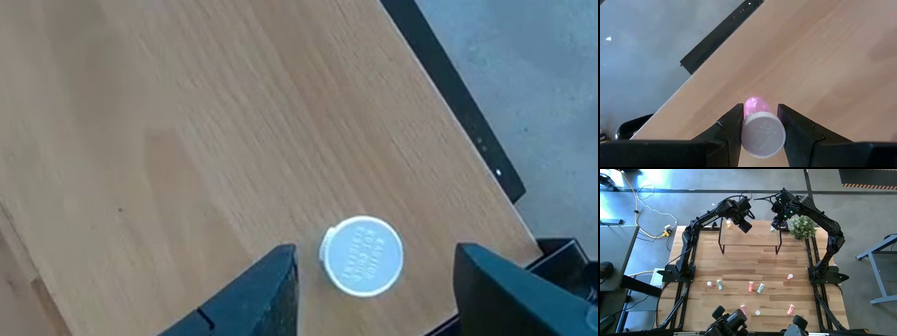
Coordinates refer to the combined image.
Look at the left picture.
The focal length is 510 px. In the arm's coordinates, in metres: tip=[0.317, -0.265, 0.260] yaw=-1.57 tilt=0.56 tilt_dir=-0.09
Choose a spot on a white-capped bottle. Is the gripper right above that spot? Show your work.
White-capped bottle: pixel (363, 258)
Going straight down, the gripper lands at: (360, 267)
Gap right in the picture ~ 0.001 m
Gap up in the picture ~ 0.003 m
Picture right, in the arm's axes = (cos(yaw), sin(yaw)) = (cos(-1.57), sin(-1.57)) = (0.001, -1.000)
Picture up, in the arm's axes = (-sin(yaw), cos(yaw)) = (1.000, 0.001)
Move = gap right * picture right + gap up * picture up = 0.001 * (0.001, -1.000) + 0.003 * (1.000, 0.001) = (0.003, -0.001) m
Target = tip + move = (0.317, -0.265) + (0.003, -0.001) = (0.320, -0.266) m
Distance to move = sqrt(0.003**2 + (-0.001)**2) = 0.003 m
Lined up (within 0.02 m)? 0.003 < 0.02, so yes
